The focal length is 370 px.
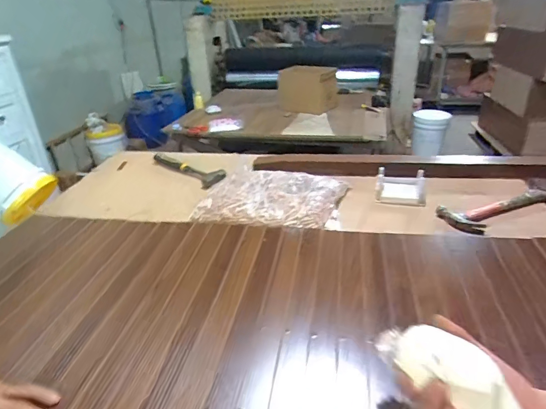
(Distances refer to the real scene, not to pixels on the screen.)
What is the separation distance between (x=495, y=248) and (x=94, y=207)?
92.7cm

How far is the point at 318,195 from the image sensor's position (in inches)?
32.51

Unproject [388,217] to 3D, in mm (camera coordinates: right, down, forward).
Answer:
(277, 32, 887)

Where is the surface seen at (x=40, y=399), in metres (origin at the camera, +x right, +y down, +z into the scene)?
(-0.282, 0.237, 0.452)

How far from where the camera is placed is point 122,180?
1.052 meters

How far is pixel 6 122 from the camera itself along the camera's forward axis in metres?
1.975

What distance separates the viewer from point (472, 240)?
2.298 ft

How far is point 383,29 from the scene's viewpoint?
95.95 inches

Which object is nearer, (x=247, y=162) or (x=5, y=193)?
(x=247, y=162)

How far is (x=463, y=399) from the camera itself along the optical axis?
0.314 m

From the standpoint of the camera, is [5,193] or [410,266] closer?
[410,266]

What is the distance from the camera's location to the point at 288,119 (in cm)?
216.6

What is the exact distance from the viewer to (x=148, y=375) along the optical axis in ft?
1.588

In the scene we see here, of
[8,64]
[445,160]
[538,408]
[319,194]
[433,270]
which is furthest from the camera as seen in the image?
[8,64]

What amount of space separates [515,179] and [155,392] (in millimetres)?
932

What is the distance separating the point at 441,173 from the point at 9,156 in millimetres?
1761

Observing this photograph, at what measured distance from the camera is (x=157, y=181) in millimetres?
1032

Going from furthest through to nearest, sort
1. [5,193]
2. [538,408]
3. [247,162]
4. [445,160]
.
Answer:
1. [5,193]
2. [247,162]
3. [445,160]
4. [538,408]

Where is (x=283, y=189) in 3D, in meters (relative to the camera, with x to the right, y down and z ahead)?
(0.026, -0.038, 0.904)

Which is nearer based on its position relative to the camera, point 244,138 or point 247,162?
point 247,162

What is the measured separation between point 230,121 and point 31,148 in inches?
47.41

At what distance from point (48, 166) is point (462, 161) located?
7.665 ft

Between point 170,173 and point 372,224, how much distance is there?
574mm
